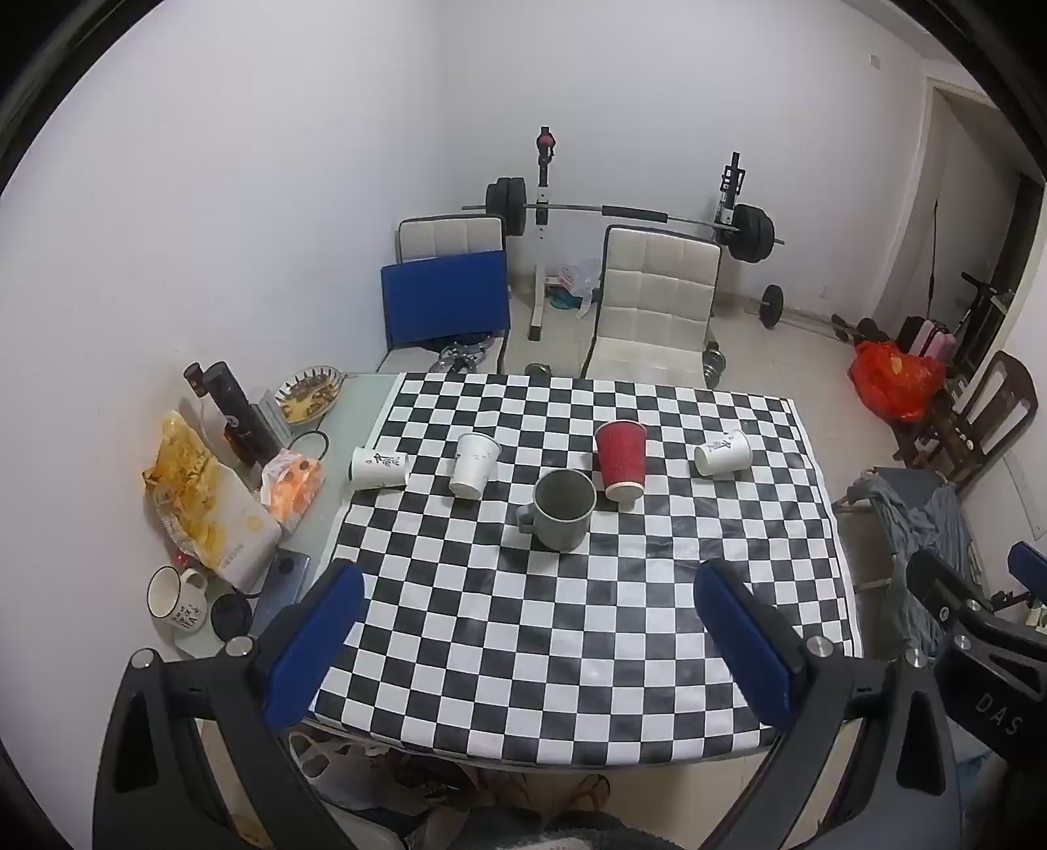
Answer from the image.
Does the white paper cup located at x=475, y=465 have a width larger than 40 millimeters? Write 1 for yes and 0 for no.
1
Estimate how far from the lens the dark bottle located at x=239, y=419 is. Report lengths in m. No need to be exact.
approximately 0.52 meters
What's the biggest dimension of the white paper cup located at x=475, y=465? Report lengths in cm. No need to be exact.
approximately 10 centimeters
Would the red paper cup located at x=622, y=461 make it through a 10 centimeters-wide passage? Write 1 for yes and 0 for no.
1
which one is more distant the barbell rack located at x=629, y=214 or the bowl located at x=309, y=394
the barbell rack
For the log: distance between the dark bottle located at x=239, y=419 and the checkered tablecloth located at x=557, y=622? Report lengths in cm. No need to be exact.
approximately 56 centimeters
